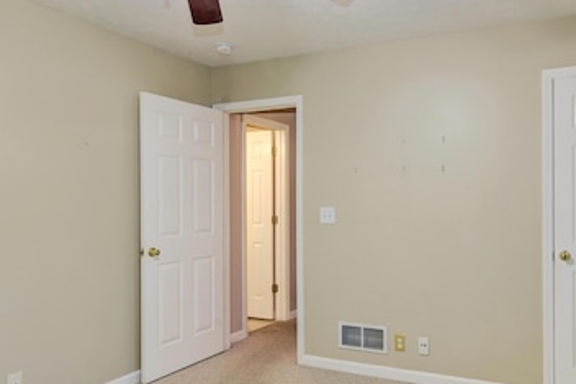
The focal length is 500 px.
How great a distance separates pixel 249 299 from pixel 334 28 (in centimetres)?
314

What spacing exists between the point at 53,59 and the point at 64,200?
0.80m

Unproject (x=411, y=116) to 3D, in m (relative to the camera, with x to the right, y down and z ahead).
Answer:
(0.83, -0.50, 3.23)

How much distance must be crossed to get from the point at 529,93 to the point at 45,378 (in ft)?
10.6

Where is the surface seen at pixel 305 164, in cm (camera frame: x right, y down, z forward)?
(15, -20, 369)

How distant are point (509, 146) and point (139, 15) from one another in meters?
2.31

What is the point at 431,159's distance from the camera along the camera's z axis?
315 centimetres

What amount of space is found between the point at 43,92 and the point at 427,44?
2.28m

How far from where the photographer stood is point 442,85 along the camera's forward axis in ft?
10.2

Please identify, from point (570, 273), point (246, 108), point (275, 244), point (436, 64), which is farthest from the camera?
point (275, 244)

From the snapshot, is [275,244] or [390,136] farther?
[275,244]

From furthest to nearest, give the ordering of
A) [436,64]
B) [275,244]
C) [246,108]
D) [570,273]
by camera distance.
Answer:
[275,244], [246,108], [436,64], [570,273]

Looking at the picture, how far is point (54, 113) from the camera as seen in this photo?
3126 millimetres

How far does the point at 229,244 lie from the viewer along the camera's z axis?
429 centimetres

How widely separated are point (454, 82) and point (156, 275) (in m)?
2.37

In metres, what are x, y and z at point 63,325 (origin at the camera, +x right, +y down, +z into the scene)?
(-1.27, 0.78, 3.15)

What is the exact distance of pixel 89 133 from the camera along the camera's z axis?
3.31 m

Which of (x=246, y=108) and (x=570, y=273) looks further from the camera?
(x=246, y=108)

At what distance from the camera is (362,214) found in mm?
3438

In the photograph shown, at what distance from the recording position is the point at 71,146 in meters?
3.21

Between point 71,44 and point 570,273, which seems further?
point 71,44

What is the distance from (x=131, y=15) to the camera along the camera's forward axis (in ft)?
10.2

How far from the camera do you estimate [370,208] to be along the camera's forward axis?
3404 millimetres
